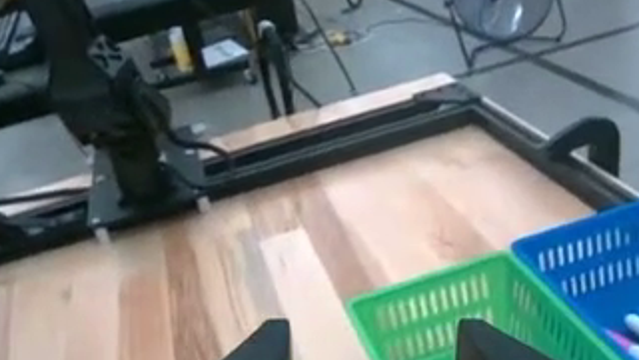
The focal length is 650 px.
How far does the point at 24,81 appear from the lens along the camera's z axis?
1.03 m

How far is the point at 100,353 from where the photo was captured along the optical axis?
491 mm

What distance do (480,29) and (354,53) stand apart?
70.2 cm

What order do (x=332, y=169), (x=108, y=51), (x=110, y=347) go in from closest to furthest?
(x=110, y=347) → (x=108, y=51) → (x=332, y=169)

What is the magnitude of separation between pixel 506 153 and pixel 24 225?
19.48 inches

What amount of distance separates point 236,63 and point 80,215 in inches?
119.05

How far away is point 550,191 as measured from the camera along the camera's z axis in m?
0.58

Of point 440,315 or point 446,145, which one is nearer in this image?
point 440,315

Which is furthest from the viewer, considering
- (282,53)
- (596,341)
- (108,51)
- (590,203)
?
(282,53)

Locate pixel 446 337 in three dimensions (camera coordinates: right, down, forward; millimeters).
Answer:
(82, 102, 414)

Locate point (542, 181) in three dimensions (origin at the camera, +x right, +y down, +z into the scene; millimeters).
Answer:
(202, 2, 593)

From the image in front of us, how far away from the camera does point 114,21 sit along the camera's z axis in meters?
1.05

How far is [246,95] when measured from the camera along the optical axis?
3.35 meters

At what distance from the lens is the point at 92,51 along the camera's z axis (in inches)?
22.84

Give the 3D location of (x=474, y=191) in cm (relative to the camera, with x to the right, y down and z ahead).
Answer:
(14.3, 1.1, 60.1)

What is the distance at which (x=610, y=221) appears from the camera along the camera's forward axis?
0.43 meters

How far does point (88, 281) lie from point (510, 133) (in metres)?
0.43

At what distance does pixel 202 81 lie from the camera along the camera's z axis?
369.8 cm

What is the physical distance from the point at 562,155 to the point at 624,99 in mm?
2325

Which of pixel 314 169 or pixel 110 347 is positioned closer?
pixel 110 347

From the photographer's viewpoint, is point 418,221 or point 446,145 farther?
point 446,145

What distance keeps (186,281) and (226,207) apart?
12.4 centimetres

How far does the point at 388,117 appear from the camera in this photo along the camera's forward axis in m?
0.76
